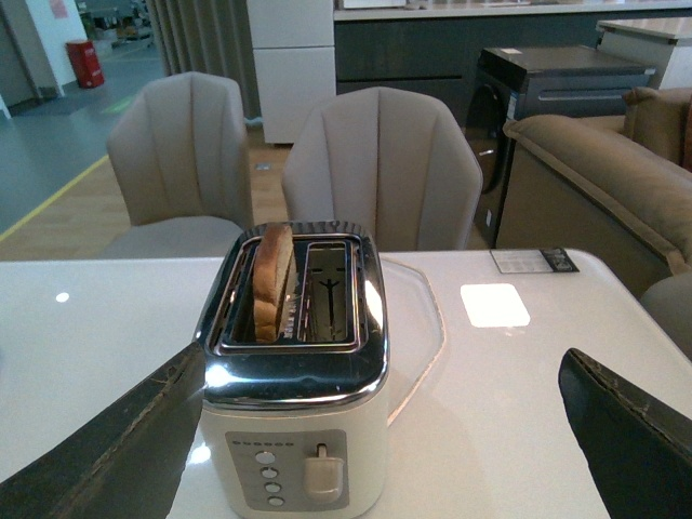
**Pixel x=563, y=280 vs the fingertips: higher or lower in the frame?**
In the frame, pixel x=563, y=280 appears higher than the fingertips.

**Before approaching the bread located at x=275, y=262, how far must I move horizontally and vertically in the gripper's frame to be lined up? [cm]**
Shift 6.8 cm to the left and 10.9 cm down.

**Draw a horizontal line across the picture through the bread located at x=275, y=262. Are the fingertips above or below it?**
The fingertips appear below the bread located at x=275, y=262 in the picture.

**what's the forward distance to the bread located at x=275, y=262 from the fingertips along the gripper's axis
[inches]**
About 9.3 in, forward only.

